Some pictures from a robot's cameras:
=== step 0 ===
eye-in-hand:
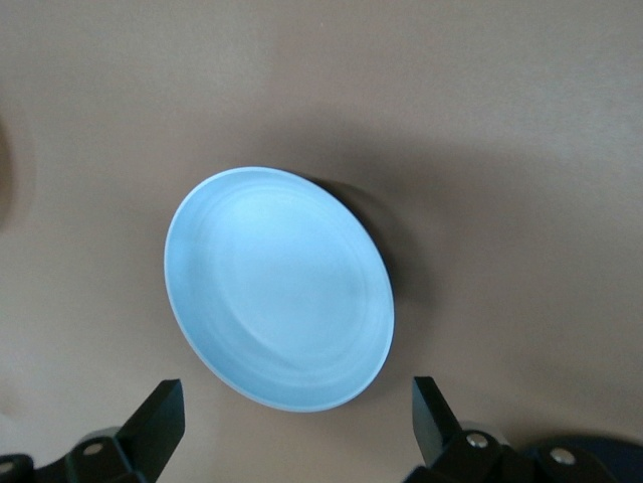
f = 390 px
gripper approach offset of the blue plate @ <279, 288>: 16 centimeters.
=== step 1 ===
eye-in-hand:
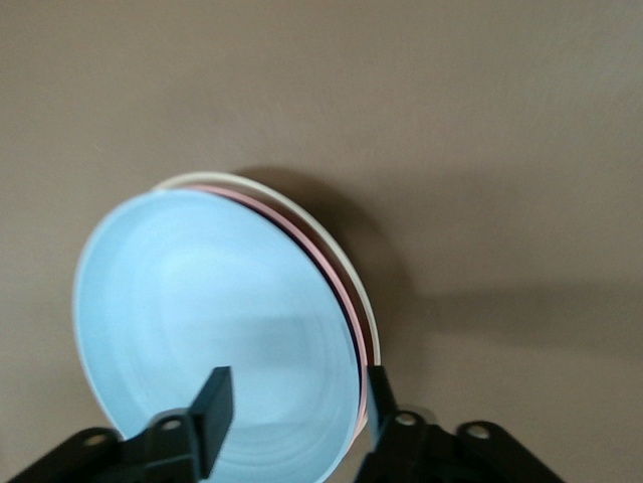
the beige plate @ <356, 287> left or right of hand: Right.
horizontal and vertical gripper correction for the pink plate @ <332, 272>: Right by 1 centimeter; up by 4 centimeters.
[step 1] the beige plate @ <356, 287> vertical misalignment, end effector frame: Up by 3 centimeters.
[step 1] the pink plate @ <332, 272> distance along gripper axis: 2 centimeters.
